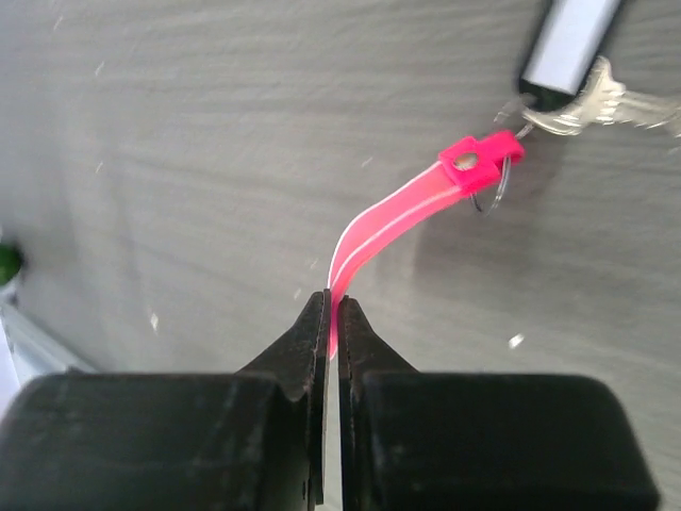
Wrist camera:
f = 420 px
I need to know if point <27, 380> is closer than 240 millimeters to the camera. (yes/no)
No
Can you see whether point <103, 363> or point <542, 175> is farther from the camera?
point <103, 363>
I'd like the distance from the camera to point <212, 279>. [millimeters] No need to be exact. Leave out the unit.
270
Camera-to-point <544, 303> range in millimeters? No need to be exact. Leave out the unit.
153
